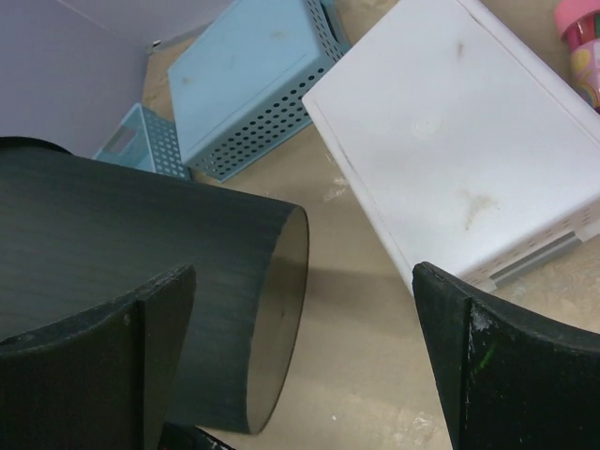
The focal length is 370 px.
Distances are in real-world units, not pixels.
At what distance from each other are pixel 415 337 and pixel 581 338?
13.70 inches

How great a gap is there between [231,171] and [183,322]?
0.487 metres

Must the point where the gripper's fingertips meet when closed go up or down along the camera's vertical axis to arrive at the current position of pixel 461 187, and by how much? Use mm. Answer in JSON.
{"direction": "up", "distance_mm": 51}

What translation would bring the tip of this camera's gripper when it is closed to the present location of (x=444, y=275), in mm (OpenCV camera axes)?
(48, 0, -25)

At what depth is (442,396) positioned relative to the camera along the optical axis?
11.8cm

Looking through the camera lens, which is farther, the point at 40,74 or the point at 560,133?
the point at 40,74

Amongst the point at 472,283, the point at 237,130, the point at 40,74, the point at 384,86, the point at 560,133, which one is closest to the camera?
the point at 560,133

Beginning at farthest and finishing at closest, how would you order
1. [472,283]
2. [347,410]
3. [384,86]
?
1. [347,410]
2. [384,86]
3. [472,283]

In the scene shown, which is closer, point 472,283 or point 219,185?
point 472,283

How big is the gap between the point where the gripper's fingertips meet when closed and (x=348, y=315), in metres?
0.319

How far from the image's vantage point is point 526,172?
0.282 meters

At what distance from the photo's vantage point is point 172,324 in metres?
0.124

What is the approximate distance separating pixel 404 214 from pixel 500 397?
264mm

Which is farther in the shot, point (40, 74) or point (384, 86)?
point (40, 74)

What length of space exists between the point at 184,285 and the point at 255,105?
1.273 feet

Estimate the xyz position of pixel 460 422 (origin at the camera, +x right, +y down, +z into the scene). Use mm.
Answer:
(44, 55, 104)

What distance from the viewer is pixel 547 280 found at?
0.336 m

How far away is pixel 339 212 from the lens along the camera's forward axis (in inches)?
18.80

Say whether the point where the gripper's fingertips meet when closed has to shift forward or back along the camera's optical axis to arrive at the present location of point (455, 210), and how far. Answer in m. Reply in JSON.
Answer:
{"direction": "forward", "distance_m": 0.161}

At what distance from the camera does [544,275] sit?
1.110ft

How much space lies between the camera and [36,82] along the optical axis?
0.699m

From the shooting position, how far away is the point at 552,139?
275mm

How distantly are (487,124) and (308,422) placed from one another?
39.7cm

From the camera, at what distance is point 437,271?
12.8cm

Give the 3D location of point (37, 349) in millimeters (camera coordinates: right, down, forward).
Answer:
(-48, 21, 64)

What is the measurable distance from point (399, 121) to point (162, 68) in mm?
641

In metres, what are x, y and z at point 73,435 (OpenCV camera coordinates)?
(-0.048, 0.042, 0.075)
